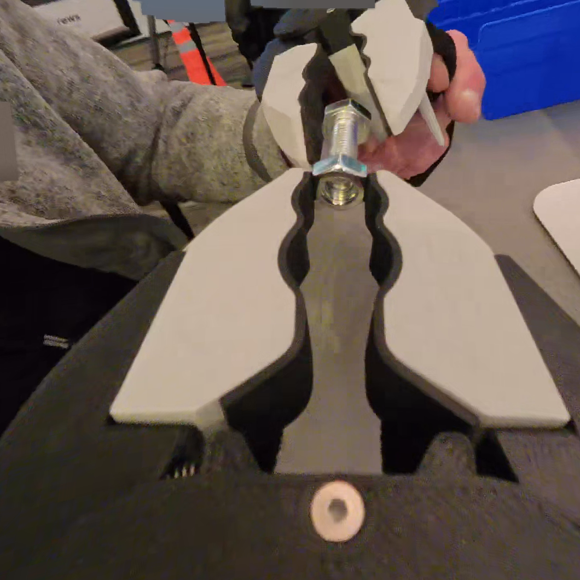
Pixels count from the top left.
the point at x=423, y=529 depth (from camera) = 5.4 cm.
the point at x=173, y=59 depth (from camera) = 362.7 cm.
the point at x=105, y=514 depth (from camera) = 5.8 cm.
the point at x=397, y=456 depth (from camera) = 23.2 cm.
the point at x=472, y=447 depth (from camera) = 6.3 cm.
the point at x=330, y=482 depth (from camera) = 5.8 cm.
